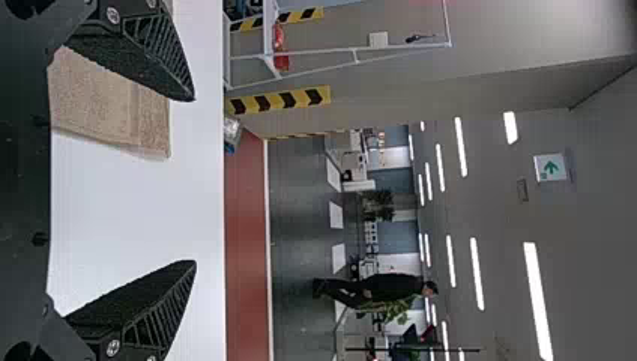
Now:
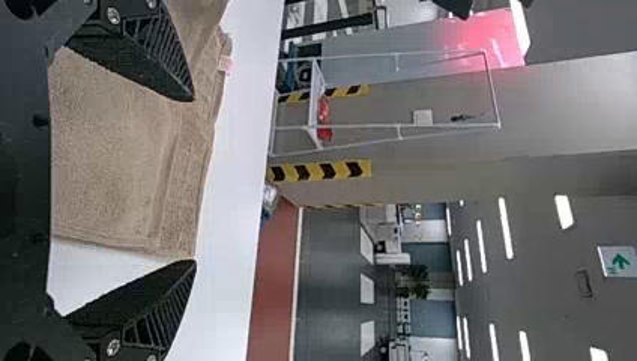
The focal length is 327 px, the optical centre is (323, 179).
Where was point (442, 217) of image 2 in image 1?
[405, 143]
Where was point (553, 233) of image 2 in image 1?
[501, 149]
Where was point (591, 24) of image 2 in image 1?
out of view
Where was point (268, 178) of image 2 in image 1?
[228, 111]
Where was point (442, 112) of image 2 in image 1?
[396, 33]
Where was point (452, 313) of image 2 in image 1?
[415, 231]
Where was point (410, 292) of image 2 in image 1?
[377, 216]
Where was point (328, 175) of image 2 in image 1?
[288, 104]
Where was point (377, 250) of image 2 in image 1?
[344, 178]
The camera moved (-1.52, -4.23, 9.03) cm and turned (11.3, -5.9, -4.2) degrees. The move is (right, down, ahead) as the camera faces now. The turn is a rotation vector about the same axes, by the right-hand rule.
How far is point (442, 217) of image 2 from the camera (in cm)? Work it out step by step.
In image 1: (405, 143)
Lens distortion: small
With the camera's turn undone = (405, 143) rotated by (-11.3, 5.9, 4.2) degrees = (442, 215)
Disparity in y = 215 - 217 = -2 px, too small to triangulate
Estimated depth: about 1332.9 cm
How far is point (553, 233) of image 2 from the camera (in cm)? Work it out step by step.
In image 1: (501, 149)
Lens distortion: small
With the camera's turn undone = (501, 149) rotated by (-11.3, 5.9, 4.2) degrees = (548, 229)
Disparity in x = 548 - 553 = -5 px, too small to triangulate
Estimated depth: about 389.7 cm
